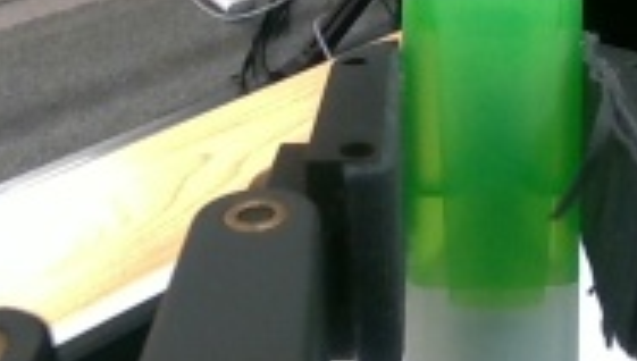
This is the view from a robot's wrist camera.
Tell me the distance between the camera and the green-capped highlighter at 492,280.
Answer:
10.0 cm
How far does point 441,315 lie from the point of view of this shot?
Answer:
10.2 cm
Find the distance between point 189,338 and the camera.
Answer:
6.3 cm
Report the depth difference of point 144,114 with respect to point 301,124.
Answer:
96.9 cm
How much is the distance from the green-capped highlighter at 492,280 to point 349,253?
Answer:
2.7 cm
